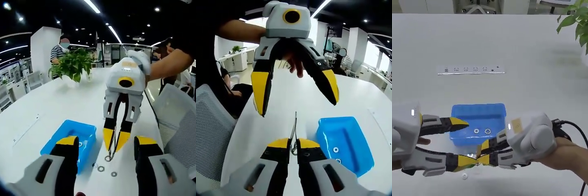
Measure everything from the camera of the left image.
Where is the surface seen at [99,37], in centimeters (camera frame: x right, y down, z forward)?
(-0.2, -382.6, 443.6)

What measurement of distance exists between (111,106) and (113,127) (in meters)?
0.044

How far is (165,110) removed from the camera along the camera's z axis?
30.7 centimetres

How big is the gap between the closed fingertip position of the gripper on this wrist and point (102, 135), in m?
0.190

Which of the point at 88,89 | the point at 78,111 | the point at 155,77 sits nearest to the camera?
the point at 155,77

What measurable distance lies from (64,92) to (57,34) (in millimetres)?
3598

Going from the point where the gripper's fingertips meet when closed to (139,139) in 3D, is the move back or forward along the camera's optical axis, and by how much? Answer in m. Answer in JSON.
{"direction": "back", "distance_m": 0.025}

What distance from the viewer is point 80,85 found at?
806 mm

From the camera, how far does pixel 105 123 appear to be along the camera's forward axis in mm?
166

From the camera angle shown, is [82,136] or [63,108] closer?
[82,136]

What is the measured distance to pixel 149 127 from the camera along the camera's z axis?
0.944 ft

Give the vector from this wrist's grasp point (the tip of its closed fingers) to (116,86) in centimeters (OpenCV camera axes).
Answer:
(1.9, -8.1, 4.2)

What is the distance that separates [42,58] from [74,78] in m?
2.888

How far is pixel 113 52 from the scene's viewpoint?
5592 millimetres

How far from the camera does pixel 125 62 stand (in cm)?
13.3

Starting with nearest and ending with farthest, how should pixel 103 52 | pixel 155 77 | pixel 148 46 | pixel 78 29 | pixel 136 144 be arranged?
pixel 136 144
pixel 155 77
pixel 103 52
pixel 78 29
pixel 148 46

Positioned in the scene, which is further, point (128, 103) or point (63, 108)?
point (63, 108)

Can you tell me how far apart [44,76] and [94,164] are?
331.7 centimetres

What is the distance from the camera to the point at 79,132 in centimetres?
29.7

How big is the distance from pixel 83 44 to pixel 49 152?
19.737ft

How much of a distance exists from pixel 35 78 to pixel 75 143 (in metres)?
2.778

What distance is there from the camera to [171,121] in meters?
0.245

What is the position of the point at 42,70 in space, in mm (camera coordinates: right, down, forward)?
(-2089, -1007, 2598)

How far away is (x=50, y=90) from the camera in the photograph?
0.756m

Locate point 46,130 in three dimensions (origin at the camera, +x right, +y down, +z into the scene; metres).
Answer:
(-0.230, 0.139, 0.314)

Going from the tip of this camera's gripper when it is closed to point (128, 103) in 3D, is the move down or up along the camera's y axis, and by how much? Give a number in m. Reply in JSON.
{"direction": "up", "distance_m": 0.047}

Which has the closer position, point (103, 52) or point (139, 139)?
point (139, 139)
